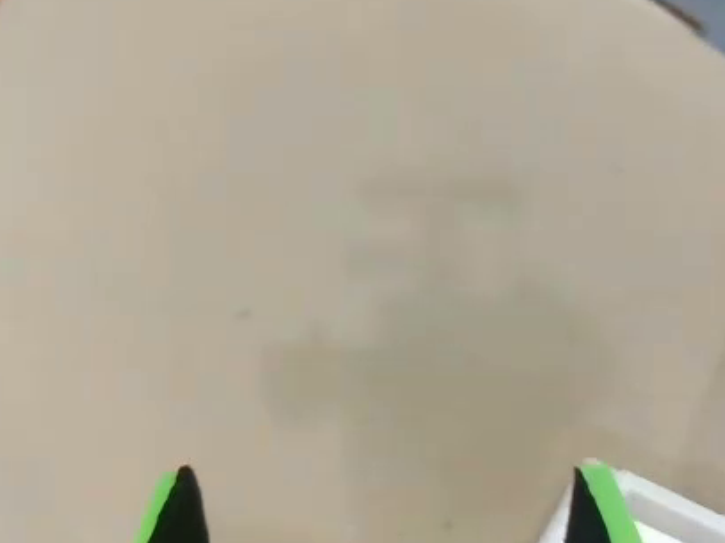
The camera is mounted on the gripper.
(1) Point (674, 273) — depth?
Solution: 31.3 centimeters
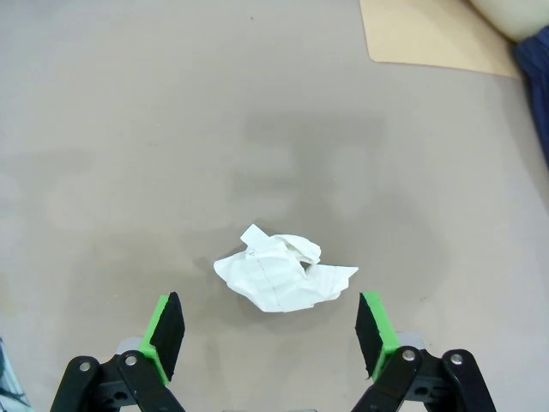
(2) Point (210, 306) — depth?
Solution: 18.5 centimeters
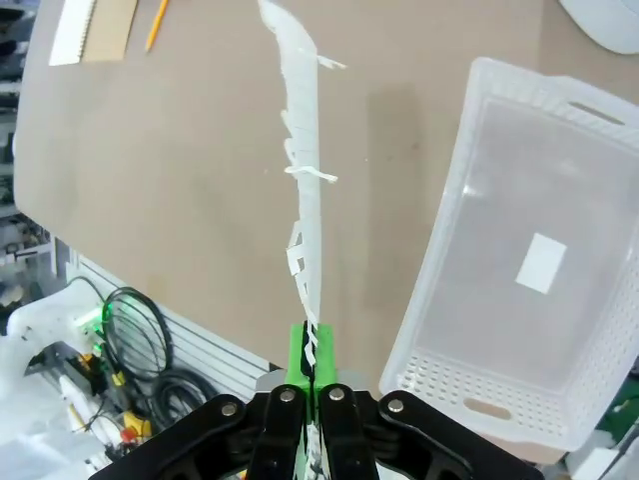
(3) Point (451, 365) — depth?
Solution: 34.6 centimeters
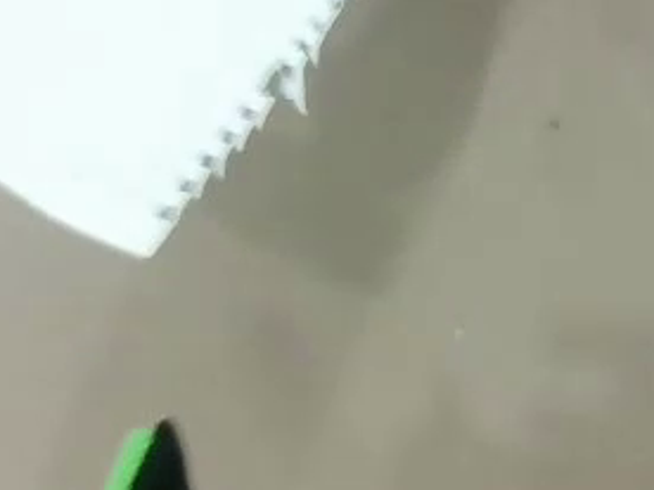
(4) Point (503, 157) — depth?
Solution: 40.8 centimeters
